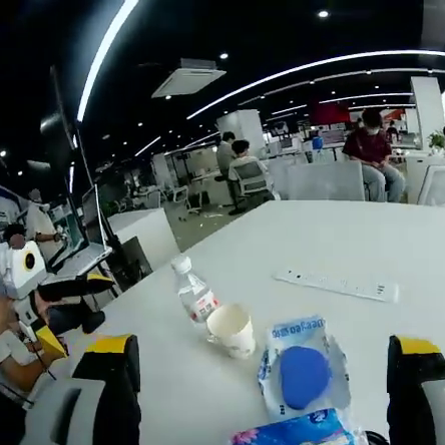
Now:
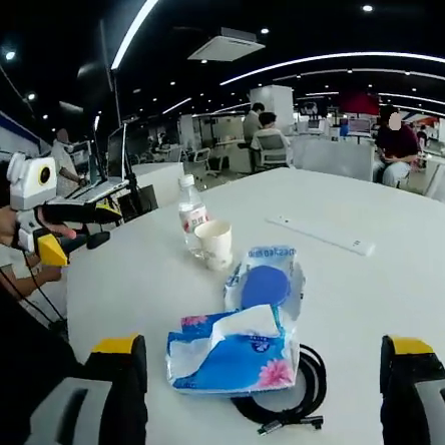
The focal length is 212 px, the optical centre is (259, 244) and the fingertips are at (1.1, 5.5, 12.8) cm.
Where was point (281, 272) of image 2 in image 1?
[315, 351]
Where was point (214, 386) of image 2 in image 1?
out of view
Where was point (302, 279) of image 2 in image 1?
[341, 355]
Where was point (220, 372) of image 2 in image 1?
out of view
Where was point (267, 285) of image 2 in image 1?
[305, 372]
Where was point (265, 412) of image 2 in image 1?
out of view
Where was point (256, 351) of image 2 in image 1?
out of view
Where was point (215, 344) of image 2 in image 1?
out of view
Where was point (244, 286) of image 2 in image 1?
[280, 377]
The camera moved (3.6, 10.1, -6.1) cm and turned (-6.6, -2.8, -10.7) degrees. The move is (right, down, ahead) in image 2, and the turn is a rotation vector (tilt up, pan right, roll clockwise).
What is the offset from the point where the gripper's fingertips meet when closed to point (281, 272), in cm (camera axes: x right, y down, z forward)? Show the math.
In image 1: (315, 351)
Lens distortion: too large to triangulate
Depth by eye ~ 36.9 cm
Right of the camera = (x - centre x) * depth / focal length = (281 - 259) * 36.9 / 212 = 3.8 cm
Down from the camera = (y - centre y) * depth / focal length = (272 - 244) * 36.9 / 212 = 4.9 cm
From the fingertips = (right, down, depth) - fingertips = (3.8, 4.9, 36.9) - (1.1, 5.5, 12.8) = (2.7, -0.6, 24.1) cm
If I closed now, would that point be between the fingertips? no
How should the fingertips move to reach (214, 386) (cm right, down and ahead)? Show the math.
In image 1: out of view, so can't triangulate
Depth by eye ~ 18.4 cm
Right of the camera ~ -4.7 cm
Down from the camera ~ 15.1 cm
From the fingertips = (right, down, depth) - fingertips = (-4.7, 15.1, 18.4) - (1.1, 5.5, 12.8) = (-5.8, 9.6, 5.6) cm
If I closed now, would that point be between the fingertips? no
